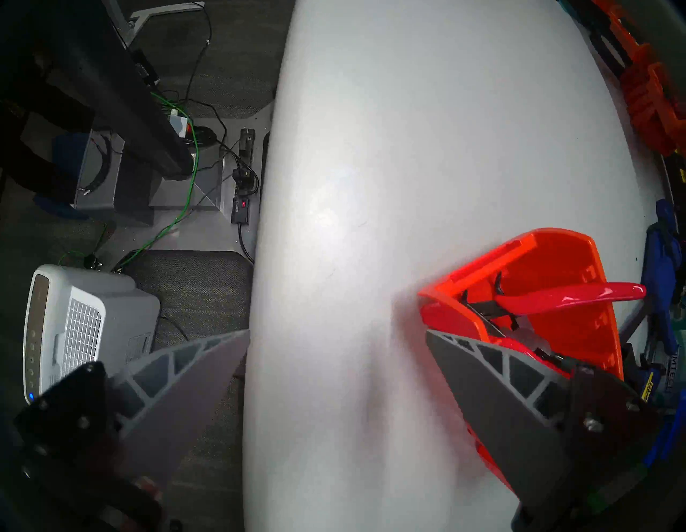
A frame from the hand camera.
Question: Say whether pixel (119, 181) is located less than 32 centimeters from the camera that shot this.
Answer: No

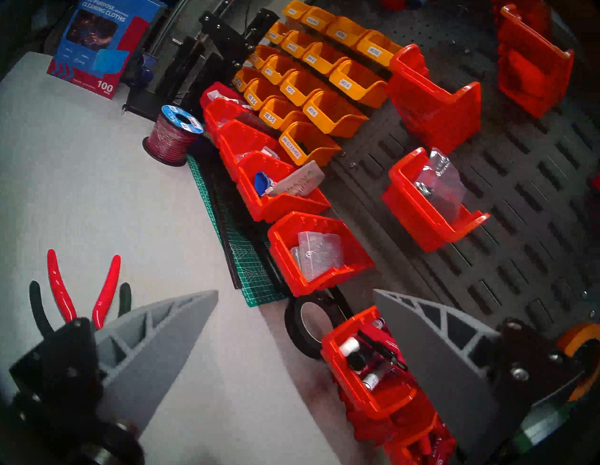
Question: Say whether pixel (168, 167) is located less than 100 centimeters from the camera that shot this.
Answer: Yes

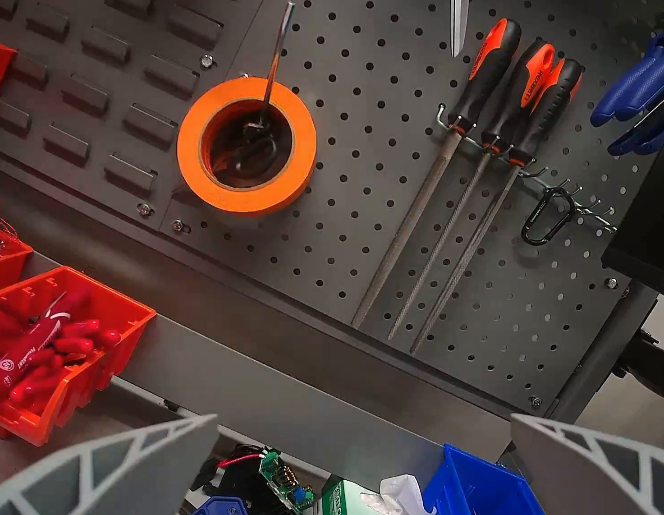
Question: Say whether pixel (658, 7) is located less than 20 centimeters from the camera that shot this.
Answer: No

